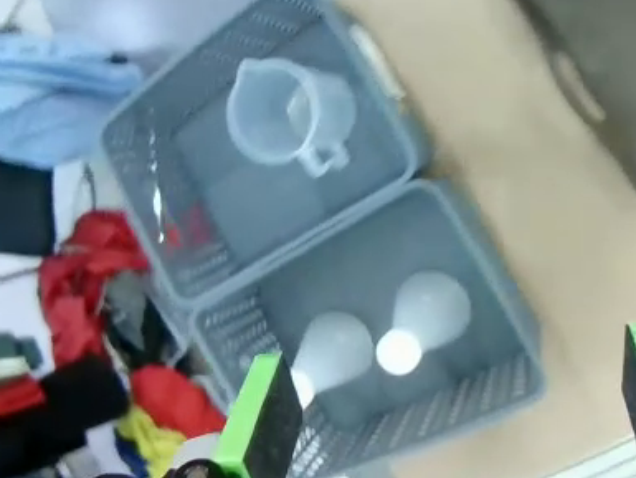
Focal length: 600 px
Operator: From this vantage point, how far off is the point at (258,343) in inches? Roughly is fine. Number only.
Robot: 27
Operator: What's the as-the-crow-flies distance from the point at (258,343) to the point at (458,374) in inches? Roughly is fine. Number only.
Robot: 9
Operator: If I'm looking through this camera, how far away is the point at (488,306) in inches? Roughly is fine. Number only.
Robot: 24
